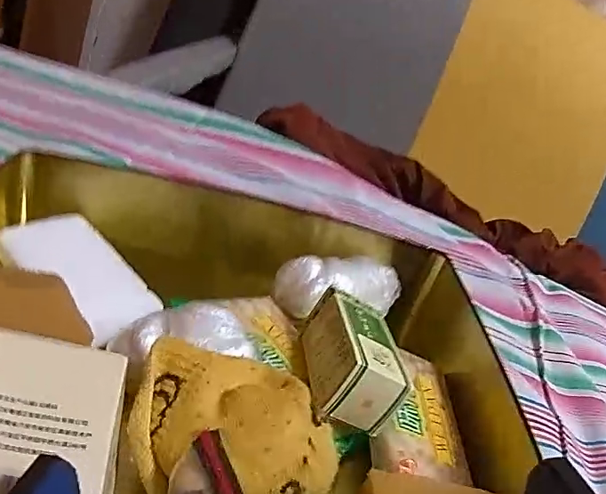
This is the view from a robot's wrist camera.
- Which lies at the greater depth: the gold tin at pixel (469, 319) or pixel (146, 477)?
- The gold tin at pixel (469, 319).
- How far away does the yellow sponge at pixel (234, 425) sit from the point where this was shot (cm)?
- 16.6 centimeters.
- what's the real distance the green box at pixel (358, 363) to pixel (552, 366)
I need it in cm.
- 22.5 centimeters.
